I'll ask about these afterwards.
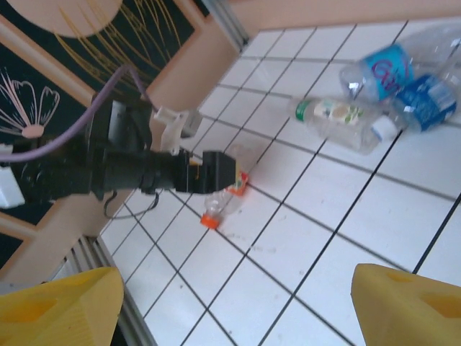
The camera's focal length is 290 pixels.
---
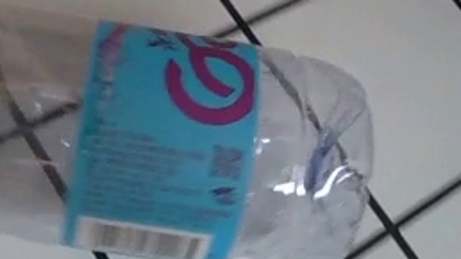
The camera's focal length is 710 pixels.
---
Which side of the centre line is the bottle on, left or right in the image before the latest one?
right
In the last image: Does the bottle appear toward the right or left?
left
